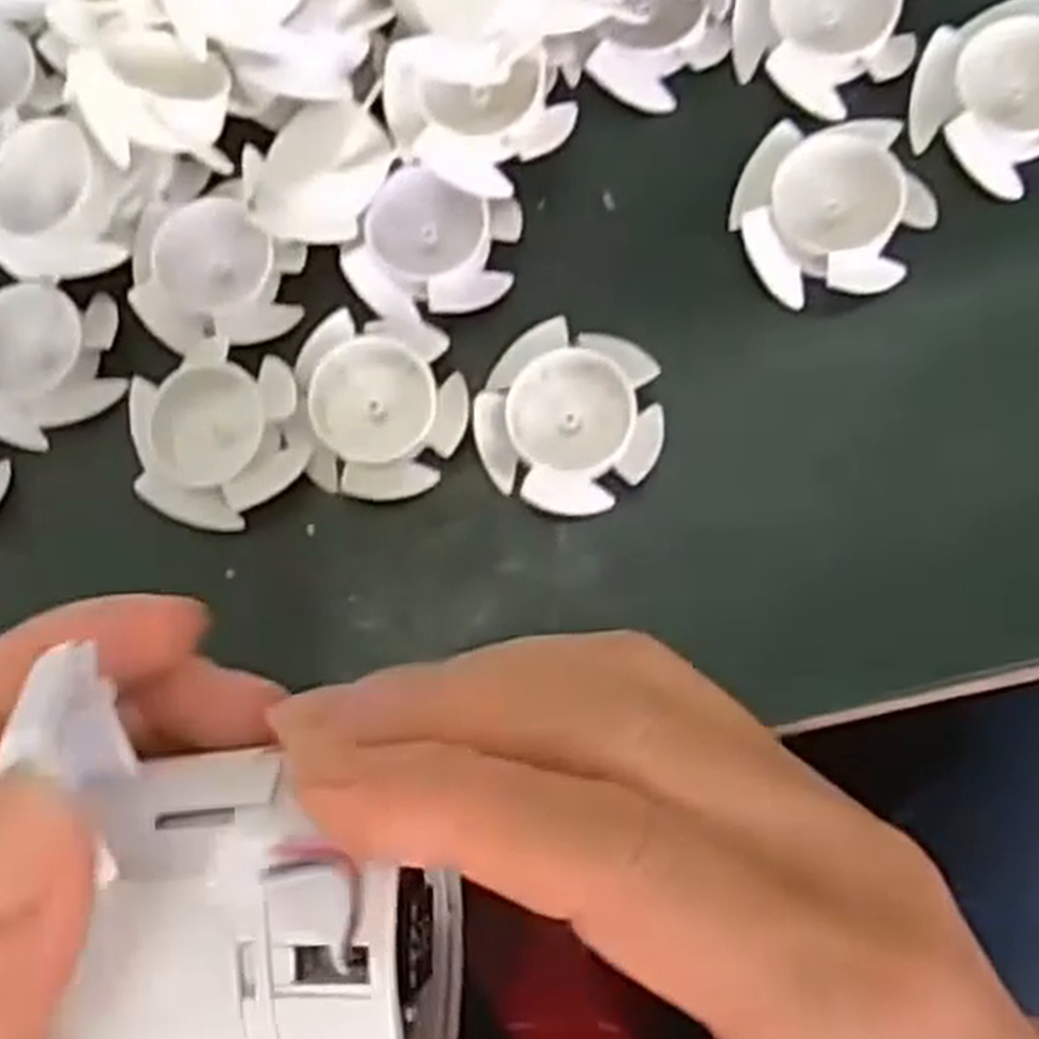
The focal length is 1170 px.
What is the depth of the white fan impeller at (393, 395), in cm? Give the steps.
Opposite edges: (382, 322), (382, 502)
Real size ≈ 4.1 cm
Size in the image = 502 - 322 = 180 px
Distance = focal length × real size / size in the image = 1170 × 4.1 / 180 = 26.6 cm
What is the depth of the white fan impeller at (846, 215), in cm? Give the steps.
Opposite edges: (728, 218), (937, 218)
Real size ≈ 4.7 cm
Size in the image = 937 - 728 = 209 px
Distance = focal length × real size / size in the image = 1170 × 4.7 / 209 = 26.3 cm
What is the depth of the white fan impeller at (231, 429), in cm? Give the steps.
Opposite edges: (209, 348), (209, 531)
Real size ≈ 4.2 cm
Size in the image = 531 - 348 = 183 px
Distance = focal length × real size / size in the image = 1170 × 4.2 / 183 = 26.9 cm
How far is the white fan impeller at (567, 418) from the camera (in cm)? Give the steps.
Opposite edges: (560, 318), (561, 518)
Real size ≈ 4.5 cm
Size in the image = √((561 - 560)² + (518 - 318)²) = 200 px
Distance = focal length × real size / size in the image = 1170 × 4.5 / 200 = 26.3 cm
